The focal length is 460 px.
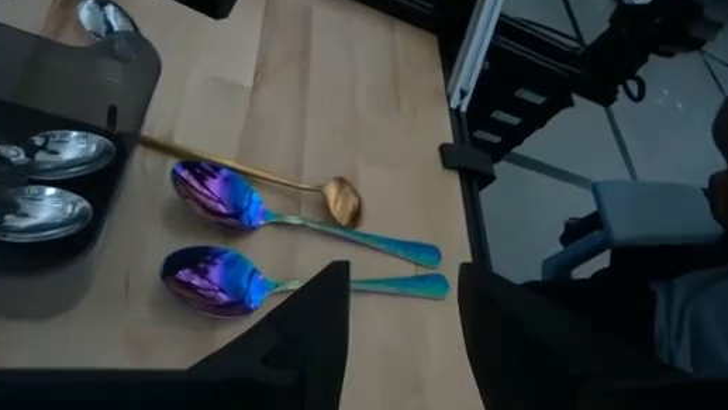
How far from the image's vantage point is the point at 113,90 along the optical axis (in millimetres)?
297

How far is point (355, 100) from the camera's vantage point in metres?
0.404

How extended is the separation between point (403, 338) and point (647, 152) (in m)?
2.761

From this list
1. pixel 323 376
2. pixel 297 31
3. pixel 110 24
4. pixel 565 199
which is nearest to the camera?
pixel 323 376

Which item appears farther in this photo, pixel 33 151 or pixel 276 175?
pixel 276 175

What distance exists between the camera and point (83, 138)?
257 mm

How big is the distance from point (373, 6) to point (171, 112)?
268 mm

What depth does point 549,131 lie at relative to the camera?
216.7 centimetres

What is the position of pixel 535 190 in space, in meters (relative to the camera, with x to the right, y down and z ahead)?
(0.713, -0.058, 1.881)

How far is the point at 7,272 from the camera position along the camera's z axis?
225mm

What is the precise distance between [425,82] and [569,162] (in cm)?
188.4

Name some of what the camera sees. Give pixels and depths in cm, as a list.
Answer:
- purple spoons [220, 196]: 27.5 cm

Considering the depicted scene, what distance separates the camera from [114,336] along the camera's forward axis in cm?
23.5

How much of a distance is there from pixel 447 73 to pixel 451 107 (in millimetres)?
45

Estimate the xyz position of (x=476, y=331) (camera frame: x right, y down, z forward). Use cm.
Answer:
(2.3, 2.6, 9.2)

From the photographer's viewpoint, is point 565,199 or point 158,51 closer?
point 158,51

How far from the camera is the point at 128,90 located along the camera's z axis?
0.302 metres

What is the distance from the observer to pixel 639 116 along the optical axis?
2.731 meters
